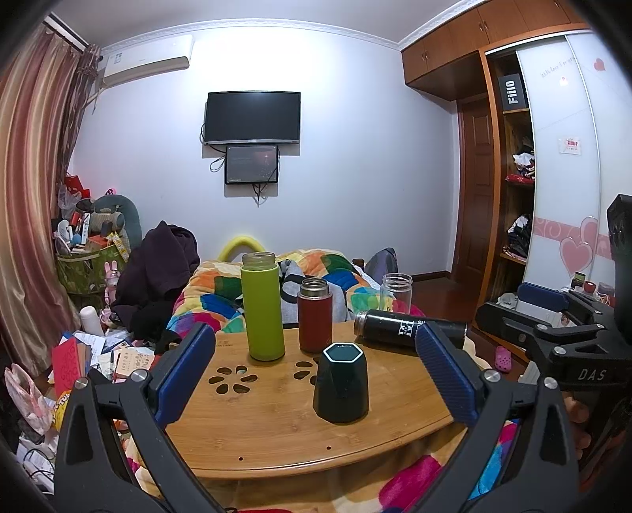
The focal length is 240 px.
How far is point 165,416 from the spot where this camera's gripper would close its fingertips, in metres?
0.092

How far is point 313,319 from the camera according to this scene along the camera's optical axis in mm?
397

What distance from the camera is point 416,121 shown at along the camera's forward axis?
2.018 meters

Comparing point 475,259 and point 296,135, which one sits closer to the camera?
point 296,135

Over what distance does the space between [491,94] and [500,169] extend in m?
0.539

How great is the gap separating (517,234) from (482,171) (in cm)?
101.5

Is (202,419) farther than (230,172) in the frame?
No

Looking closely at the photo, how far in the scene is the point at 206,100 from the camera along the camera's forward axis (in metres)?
1.496

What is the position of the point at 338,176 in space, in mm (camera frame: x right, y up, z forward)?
(183, 653, 1956)

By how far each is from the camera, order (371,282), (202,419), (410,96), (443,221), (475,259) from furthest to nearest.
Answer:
(443,221), (475,259), (410,96), (371,282), (202,419)

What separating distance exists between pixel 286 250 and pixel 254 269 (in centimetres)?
164.5

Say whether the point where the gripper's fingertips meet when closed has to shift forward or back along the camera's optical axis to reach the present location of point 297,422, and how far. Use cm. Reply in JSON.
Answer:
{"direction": "forward", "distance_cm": 11.8}

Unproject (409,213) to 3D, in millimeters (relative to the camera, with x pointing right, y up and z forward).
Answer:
(908, 404, 2230)

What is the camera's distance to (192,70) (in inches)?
54.12

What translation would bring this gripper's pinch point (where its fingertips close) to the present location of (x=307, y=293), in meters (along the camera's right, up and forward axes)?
(-0.014, -0.028, 0.266)

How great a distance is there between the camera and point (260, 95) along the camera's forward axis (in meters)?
1.549

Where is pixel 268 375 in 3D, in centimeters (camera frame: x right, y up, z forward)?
(-7.6, -19.1, 34.6)

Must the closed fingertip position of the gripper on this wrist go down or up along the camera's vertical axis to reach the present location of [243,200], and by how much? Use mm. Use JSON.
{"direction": "up", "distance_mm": 461}

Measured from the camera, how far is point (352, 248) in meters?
2.146

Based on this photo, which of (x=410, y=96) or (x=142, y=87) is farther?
(x=410, y=96)

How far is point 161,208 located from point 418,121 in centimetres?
249.3

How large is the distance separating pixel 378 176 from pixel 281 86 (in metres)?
1.163

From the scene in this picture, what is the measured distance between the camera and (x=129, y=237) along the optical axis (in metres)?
1.424

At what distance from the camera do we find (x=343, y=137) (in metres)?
1.875

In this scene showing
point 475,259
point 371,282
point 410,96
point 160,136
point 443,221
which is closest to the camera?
point 371,282

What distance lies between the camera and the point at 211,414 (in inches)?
9.77

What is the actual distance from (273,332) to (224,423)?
0.576 feet
